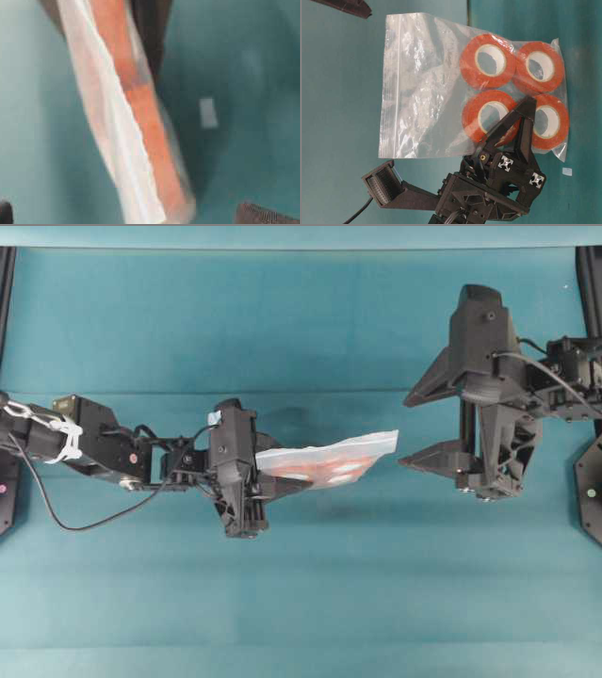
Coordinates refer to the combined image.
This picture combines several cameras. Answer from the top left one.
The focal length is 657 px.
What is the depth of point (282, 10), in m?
0.407
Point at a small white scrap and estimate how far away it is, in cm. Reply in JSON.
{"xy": [208, 111], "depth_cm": 39.8}
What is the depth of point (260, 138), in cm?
39.4
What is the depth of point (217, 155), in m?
0.393
